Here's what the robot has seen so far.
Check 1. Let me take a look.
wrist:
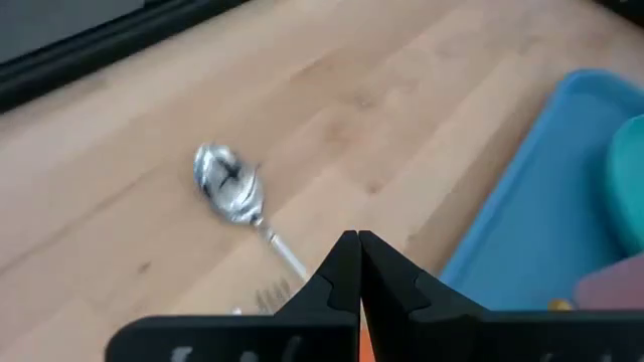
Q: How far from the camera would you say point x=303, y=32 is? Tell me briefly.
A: I'd estimate 370 mm.
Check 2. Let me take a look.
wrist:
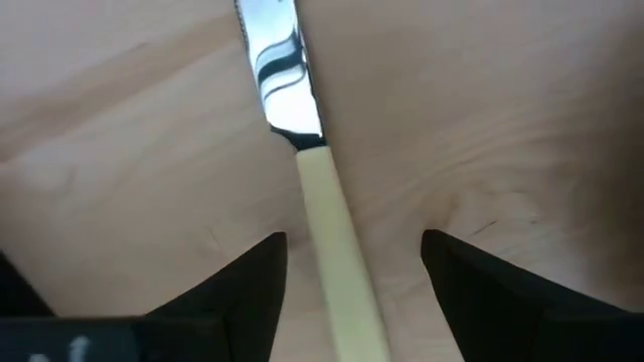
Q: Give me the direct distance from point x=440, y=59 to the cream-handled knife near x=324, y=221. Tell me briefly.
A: 57 mm
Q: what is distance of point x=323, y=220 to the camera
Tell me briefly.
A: It's about 103 mm away.
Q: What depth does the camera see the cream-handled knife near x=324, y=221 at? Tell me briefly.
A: I'd say 103 mm.
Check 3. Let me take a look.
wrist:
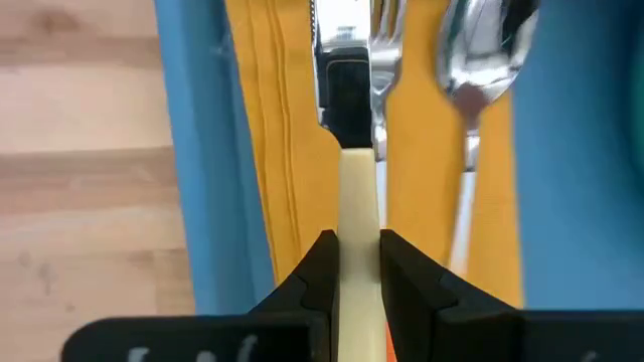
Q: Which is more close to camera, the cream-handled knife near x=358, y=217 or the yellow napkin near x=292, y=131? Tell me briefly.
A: The cream-handled knife, it seems.
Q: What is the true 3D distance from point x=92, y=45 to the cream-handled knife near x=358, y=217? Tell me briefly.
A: The distance is about 140 mm.
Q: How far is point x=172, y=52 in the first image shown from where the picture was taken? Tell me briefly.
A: The depth is 325 mm.
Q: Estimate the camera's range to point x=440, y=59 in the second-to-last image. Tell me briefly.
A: Roughly 87 mm.
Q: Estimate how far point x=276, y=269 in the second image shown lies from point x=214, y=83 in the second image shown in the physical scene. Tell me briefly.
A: 56 mm or so.
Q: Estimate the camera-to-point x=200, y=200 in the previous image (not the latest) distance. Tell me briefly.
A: Depth: 109 mm.
